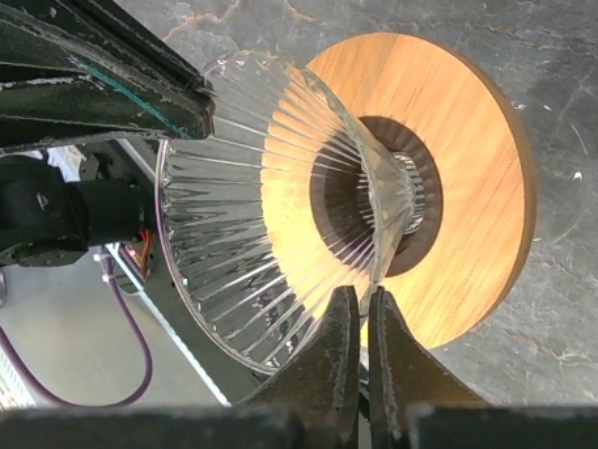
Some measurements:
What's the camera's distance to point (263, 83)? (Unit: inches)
The camera is 7.0 inches from point (263, 83).
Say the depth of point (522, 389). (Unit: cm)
Somewhere near 33.1 centimeters.
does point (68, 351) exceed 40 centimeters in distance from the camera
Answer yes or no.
yes
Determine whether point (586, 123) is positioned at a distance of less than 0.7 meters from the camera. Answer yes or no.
yes
